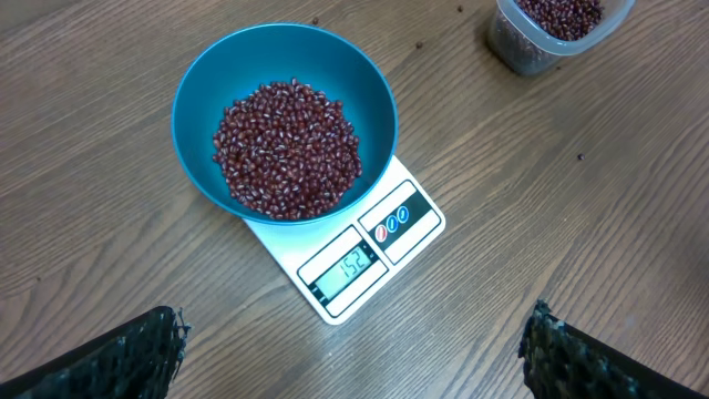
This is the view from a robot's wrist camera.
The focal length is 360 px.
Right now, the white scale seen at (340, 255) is nine inches from the gripper tips.
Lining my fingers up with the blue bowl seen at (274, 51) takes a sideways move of three inches to the left.
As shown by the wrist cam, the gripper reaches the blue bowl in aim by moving up.
